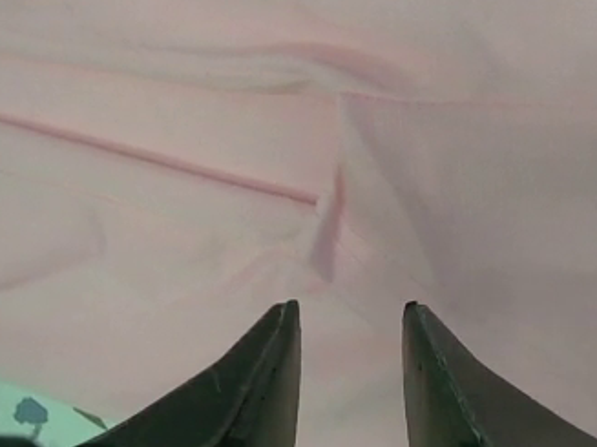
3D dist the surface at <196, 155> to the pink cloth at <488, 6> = 0.107 m
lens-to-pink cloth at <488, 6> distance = 0.200 m
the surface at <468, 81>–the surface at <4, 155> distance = 0.176 m
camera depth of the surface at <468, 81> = 0.207 m
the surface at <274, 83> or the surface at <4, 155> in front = The surface at <274, 83>
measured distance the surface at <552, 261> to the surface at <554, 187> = 0.023 m
